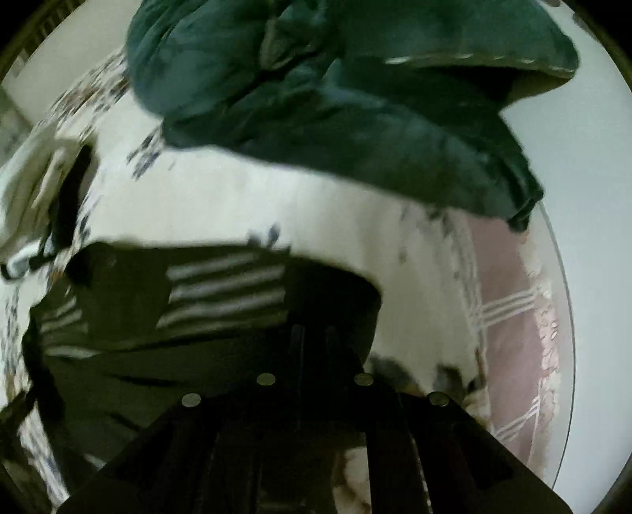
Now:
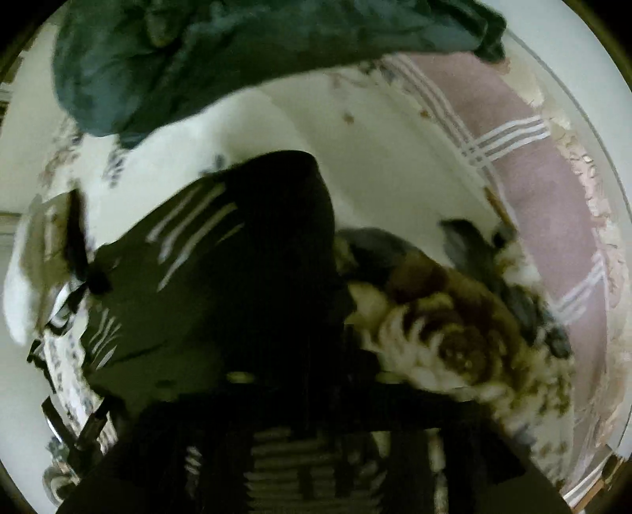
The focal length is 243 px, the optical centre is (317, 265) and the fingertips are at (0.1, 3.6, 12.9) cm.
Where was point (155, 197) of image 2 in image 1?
[183, 225]
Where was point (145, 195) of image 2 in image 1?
[169, 213]
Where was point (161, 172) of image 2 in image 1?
[200, 201]
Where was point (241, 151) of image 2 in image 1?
[302, 238]
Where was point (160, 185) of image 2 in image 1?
[194, 215]
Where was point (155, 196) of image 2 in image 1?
[184, 224]
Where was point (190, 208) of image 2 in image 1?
[234, 271]
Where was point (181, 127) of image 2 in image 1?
[240, 166]
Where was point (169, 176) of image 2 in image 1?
[209, 212]
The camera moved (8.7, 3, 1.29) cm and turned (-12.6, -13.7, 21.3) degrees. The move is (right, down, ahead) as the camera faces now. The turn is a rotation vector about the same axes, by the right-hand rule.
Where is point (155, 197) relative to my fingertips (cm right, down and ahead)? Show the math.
Match in image 1: (183, 225)
Lens distortion: too large to triangulate
Depth ≈ 22.3 cm
Right of the camera ≈ -18.5 cm
Down from the camera ≈ -7.7 cm
Offset = (right, down, depth) - fingertips = (-18.5, -7.7, 22.3) - (0.1, 3.6, 12.9) = (-18.6, -11.3, 9.4) cm
Between the fingers? no
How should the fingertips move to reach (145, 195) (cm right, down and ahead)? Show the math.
Match in image 1: (169, 213)
Lens distortion: too large to triangulate
Depth ≈ 22.8 cm
Right of the camera ≈ -20.6 cm
Down from the camera ≈ -8.3 cm
Offset = (right, down, depth) - fingertips = (-20.6, -8.3, 22.8) - (0.1, 3.6, 12.9) = (-20.7, -11.9, 9.9) cm
Between the fingers? no
